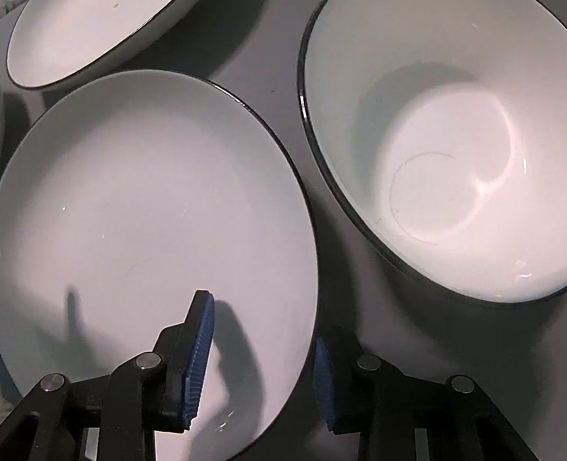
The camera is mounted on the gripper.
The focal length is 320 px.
pixel (299, 39) depth from viewpoint = 14.4cm
pixel (361, 271) behind pixel (391, 26) (depth) = 3.0cm
pixel (194, 120) camera distance = 12.2cm
pixel (371, 335) depth = 12.5cm
pixel (180, 369) depth estimate = 7.2cm
depth to pixel (452, 202) = 12.1cm
